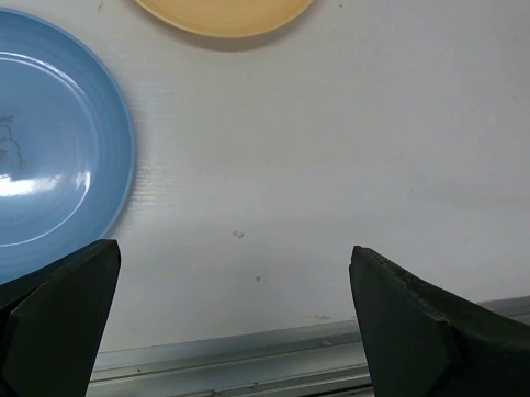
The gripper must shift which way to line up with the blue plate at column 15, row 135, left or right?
Left.
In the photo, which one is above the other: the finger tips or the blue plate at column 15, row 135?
The blue plate at column 15, row 135.
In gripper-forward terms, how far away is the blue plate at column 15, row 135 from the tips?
15.6cm.
